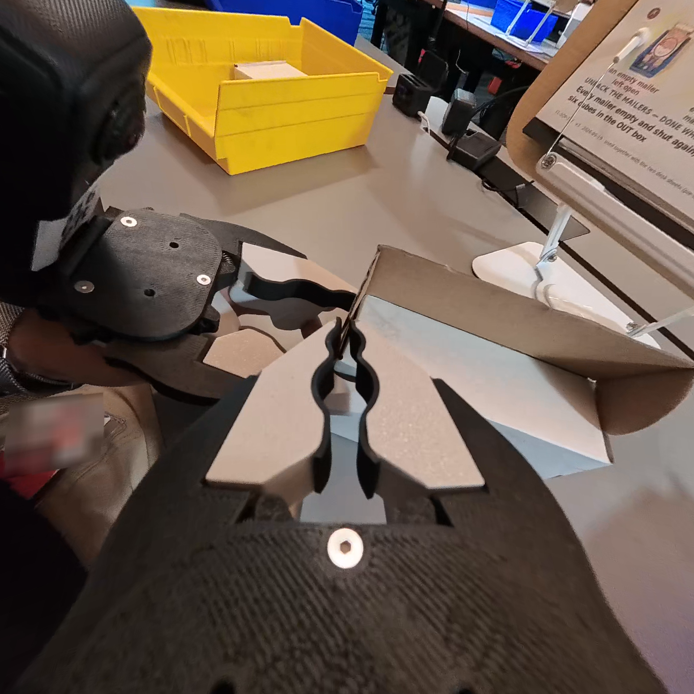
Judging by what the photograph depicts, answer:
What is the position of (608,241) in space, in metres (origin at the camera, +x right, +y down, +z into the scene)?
(0.455, -0.183, 0.506)

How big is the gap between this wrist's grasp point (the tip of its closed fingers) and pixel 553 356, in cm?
12.2

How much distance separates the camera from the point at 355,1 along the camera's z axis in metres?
0.623

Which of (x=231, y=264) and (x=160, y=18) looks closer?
(x=231, y=264)

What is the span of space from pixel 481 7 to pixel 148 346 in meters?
2.717

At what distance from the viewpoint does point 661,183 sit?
8.61 inches

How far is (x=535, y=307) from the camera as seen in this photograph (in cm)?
14.0

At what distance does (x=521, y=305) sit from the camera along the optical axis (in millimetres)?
142

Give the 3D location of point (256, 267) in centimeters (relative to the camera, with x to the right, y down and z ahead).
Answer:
(-4.9, -4.3, 15.8)

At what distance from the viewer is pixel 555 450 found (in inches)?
6.01

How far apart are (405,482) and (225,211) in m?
0.376

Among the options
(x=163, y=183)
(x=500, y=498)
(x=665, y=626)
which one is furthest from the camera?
(x=163, y=183)

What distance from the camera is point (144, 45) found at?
77 millimetres

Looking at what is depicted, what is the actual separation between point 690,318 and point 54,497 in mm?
782

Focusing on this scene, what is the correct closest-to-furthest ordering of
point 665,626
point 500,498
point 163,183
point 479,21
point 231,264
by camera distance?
point 500,498, point 231,264, point 665,626, point 163,183, point 479,21

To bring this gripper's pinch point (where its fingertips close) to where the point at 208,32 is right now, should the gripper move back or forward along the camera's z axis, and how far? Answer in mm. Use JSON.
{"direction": "forward", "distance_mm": 260}

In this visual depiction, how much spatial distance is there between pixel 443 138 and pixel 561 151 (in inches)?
16.98

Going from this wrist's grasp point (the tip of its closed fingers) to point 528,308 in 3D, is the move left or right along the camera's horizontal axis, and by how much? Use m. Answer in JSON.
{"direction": "right", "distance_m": 0.089}

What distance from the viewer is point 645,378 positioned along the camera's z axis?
0.150 meters

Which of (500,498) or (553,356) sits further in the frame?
(553,356)

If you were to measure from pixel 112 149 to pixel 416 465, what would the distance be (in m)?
0.121

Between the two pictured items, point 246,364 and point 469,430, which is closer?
point 469,430

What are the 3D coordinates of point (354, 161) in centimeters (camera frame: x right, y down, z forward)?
(1.1, -30.1, 47.3)

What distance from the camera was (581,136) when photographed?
247mm

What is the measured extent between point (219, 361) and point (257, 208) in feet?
0.989

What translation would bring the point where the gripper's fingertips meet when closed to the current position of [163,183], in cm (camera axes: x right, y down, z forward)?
(-22.1, -18.3, 19.8)

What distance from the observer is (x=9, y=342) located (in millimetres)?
137
